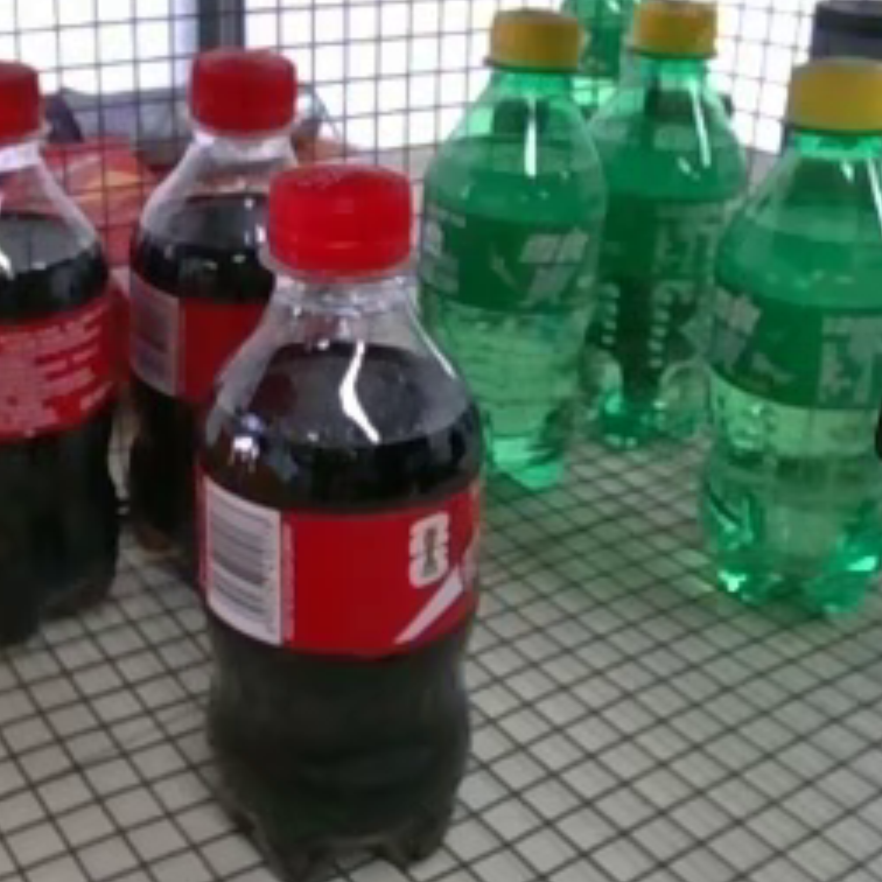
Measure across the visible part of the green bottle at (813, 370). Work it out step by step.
True size ≈ 15.2 cm
Opposite edges: (783, 598), (856, 61)
Apparent size = √((856 - 783)² + (598 - 61)²) = 542 px
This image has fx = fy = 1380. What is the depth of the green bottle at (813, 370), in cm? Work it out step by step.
Depth = focal length × true size / apparent size = 1380 × 15.2 / 542 = 38.7 cm
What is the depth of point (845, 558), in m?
0.39
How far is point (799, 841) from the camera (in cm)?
31.1
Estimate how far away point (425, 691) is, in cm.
28.4
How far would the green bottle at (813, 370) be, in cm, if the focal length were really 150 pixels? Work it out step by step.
Depth = focal length × true size / apparent size = 150 × 15.2 / 542 = 4.2 cm
